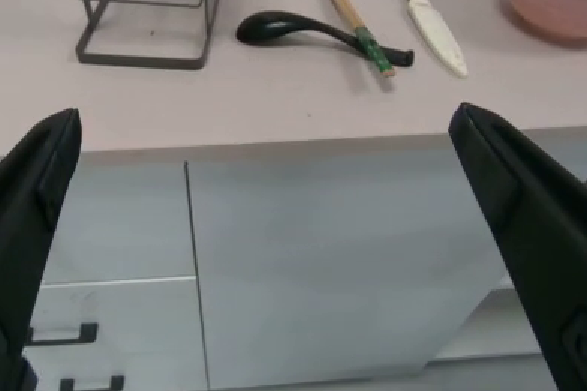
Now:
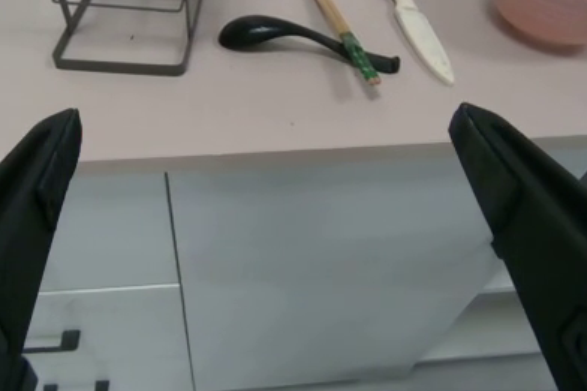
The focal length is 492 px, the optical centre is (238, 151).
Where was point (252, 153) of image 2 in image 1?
[270, 143]
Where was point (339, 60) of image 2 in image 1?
[354, 54]
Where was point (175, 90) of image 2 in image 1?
[194, 84]
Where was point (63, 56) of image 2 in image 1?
[86, 50]
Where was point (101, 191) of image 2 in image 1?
[122, 180]
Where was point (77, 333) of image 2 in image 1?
[94, 326]
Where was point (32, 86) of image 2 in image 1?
[53, 80]
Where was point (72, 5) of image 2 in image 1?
[94, 1]
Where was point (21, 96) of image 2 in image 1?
[46, 89]
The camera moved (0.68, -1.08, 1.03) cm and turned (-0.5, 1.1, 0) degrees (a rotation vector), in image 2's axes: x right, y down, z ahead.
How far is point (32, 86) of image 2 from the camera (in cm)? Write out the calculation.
In image 1: (53, 80)
Lens distortion: small
Without the rotation = (53, 80) rotated by (0.5, -1.1, 0) degrees = (42, 75)
Parallax in y = 75 - 86 = -11 px
Pixels from centre = 75 - 151 = -76 px
Depth = (focal length * move down - pixels from centre * move ahead) / parallax = (492 * (-1.08) - (-76) * 1.03) / (-11) = (-531.36 - (-78.28)) / (-11) = -453.08 / (-11) = 41.2 cm
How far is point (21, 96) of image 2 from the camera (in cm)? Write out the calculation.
In image 1: (46, 89)
Lens distortion: small
Without the rotation = (46, 89) rotated by (0.5, -1.1, 0) degrees = (35, 84)
Parallax in x = 35 - 21 = 14 px
Pixels from centre = 35 - 238 = -203 px
Depth = (focal length * move right - pixels from centre * move ahead) / parallax = (492 * 0.68 - (-203) * 1.03) / 14 = (334.56 - (-209.09)) / 14 = 543.65 / 14 = 38.8 cm
